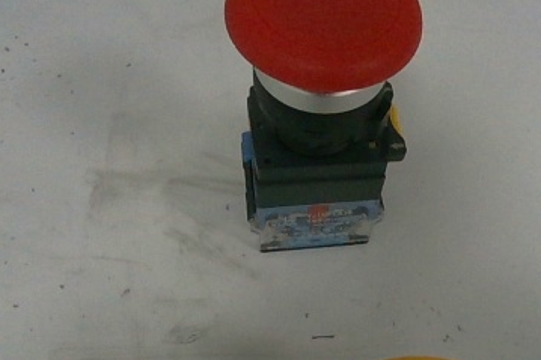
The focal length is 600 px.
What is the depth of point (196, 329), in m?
0.16
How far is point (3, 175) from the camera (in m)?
0.18
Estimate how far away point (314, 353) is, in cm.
16.3
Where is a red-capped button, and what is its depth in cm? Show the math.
Location: (321, 14)
Edge pixels: (225, 16), (421, 16)
Apparent size = 421 - 225 = 196 px
True size ≈ 3.7 cm
Distance from the camera = focal length * true size / apparent size = 600 * 3.7 / 196 = 11.3 cm
